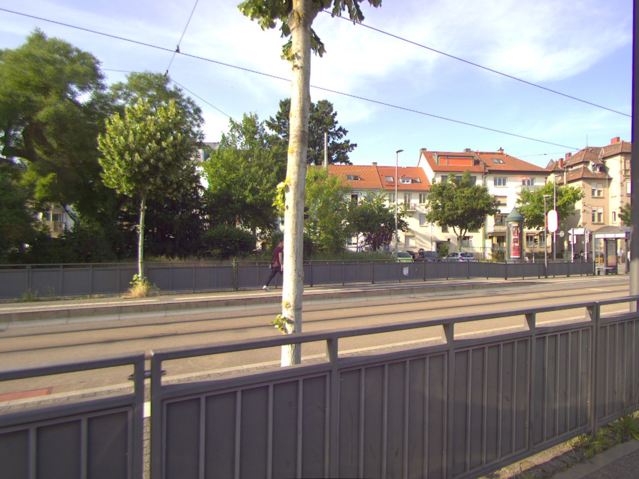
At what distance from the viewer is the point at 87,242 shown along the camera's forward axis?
2141 centimetres

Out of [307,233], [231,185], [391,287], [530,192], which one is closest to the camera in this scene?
[391,287]

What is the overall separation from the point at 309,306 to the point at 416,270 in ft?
26.4

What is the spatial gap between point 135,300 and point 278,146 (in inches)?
356

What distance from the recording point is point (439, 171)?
57.8m

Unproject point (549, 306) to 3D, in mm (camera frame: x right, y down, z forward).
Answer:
(6302, 1764, 10549)

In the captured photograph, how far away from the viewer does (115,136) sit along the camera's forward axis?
11051 mm

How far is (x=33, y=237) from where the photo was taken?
2147cm

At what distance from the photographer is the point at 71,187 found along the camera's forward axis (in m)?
19.7

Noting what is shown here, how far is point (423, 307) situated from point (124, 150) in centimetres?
919

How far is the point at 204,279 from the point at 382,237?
42.7m

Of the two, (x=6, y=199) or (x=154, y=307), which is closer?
(x=154, y=307)

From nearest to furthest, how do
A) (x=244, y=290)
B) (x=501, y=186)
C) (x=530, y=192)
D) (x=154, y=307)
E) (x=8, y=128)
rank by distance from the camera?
(x=154, y=307) → (x=244, y=290) → (x=8, y=128) → (x=530, y=192) → (x=501, y=186)

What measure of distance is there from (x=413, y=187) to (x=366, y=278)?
1734 inches

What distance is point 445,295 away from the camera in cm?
1299

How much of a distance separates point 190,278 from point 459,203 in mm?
38418

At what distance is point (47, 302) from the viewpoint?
9.41 m

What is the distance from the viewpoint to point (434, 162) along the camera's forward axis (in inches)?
2311

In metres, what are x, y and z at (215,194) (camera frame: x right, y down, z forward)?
(-8.00, -3.32, 30.77)

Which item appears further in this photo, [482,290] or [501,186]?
[501,186]

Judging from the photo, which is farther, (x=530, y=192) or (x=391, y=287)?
(x=530, y=192)

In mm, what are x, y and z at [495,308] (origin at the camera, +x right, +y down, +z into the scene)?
(4647, 1758, 10186)

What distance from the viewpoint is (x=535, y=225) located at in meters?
51.4
